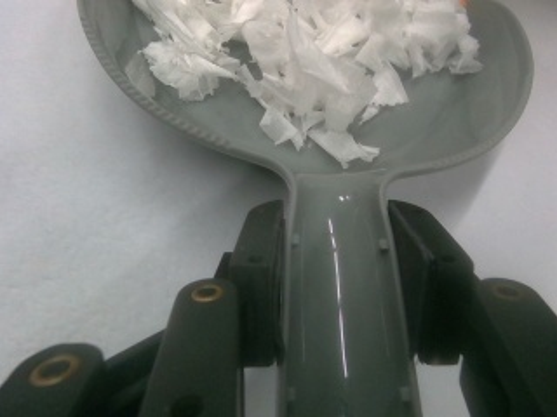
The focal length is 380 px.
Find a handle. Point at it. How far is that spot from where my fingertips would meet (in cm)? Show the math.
Where the fingertips would meet: at (333, 230), depth ≈ 11.2 cm
Handle: at (347, 365), depth ≈ 7.4 cm
Forward = object depth - fingertip depth = 7.4 - 11.2 = -3.8 cm
Right of the fingertips ≈ -0.1 cm
Down from the fingertips ≈ 2.4 cm
Straight-line distance = sqrt(forward^2 + right^2 + down^2) = sqrt((-3.8)^2 + (-0.1)^2 + 2.4^2) = 4.5 cm
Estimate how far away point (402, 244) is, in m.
0.09
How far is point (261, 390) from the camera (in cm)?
9.2
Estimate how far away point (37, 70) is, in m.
0.15
